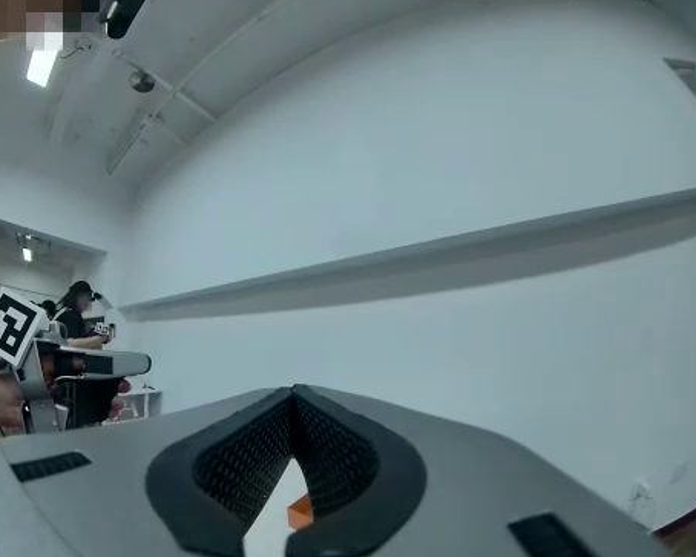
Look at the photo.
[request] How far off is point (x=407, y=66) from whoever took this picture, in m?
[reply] Approximately 0.97 m.
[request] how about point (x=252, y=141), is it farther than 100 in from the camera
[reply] Nope.
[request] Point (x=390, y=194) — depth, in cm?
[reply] 88 cm or so.
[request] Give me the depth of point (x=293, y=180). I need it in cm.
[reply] The camera is 108 cm from point (x=293, y=180).
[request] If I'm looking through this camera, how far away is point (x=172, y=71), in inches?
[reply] It's roughly 43 in from the lens.
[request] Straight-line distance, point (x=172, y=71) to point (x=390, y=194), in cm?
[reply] About 199 cm apart.
